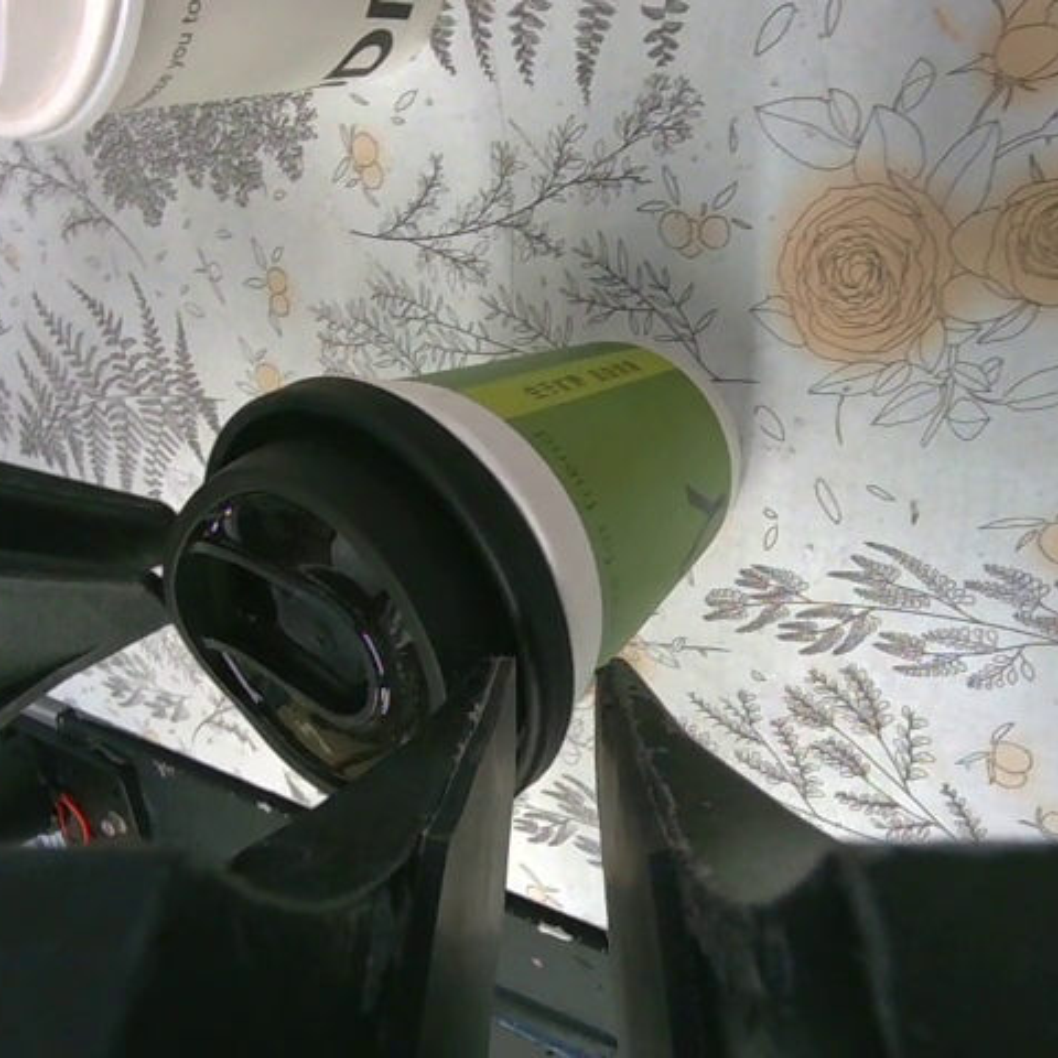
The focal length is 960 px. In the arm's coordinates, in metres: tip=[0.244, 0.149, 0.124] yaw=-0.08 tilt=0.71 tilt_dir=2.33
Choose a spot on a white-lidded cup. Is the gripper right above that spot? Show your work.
White-lidded cup: pixel (31, 65)
Spot straight below the gripper: (573, 640)
Offset right in the picture ≈ -0.114 m
Offset up in the picture ≈ 0.088 m
Picture right, in the arm's axes = (cos(yaw), sin(yaw)) = (cos(-0.08), sin(-0.08)) = (0.997, -0.080)
Picture up, in the arm's axes = (-sin(yaw), cos(yaw)) = (0.080, 0.997)
Move = offset right · picture right + offset up · picture up = -0.114 · (0.997, -0.080) + 0.088 · (0.080, 0.997) = (-0.107, 0.097) m
Goal = tip + move = (0.244, 0.149) + (-0.107, 0.097) = (0.137, 0.246) m
Length of the move = √((-0.107)² + 0.097²) = 0.144 m
Lined up (within 0.02 m)? 0.144 ≥ 0.02, so no
